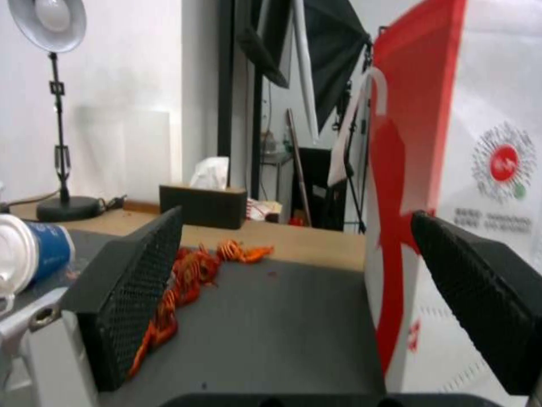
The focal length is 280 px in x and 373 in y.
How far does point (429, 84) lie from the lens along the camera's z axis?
0.22m

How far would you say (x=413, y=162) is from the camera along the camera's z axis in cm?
24.3

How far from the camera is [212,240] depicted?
0.68 metres

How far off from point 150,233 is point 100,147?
0.98 meters

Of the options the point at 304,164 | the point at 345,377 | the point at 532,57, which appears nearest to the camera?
the point at 532,57

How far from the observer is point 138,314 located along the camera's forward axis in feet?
0.28

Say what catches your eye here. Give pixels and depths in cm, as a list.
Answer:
- takeout bag (454, 169): 21.0 cm

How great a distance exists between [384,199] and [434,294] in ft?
0.33

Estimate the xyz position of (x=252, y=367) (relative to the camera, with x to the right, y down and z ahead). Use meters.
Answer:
(-0.021, 0.142, 0.318)

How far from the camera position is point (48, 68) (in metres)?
0.91

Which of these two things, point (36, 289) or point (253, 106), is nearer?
point (36, 289)

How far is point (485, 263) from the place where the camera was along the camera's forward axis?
7.9cm

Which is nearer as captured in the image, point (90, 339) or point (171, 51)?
point (90, 339)

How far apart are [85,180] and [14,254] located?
1.989 ft

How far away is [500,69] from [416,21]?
0.236 feet

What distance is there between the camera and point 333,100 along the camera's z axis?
132.0 cm

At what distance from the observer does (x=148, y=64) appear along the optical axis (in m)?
0.84

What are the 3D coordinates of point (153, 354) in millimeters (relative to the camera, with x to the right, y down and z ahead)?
(-139, 133, 327)
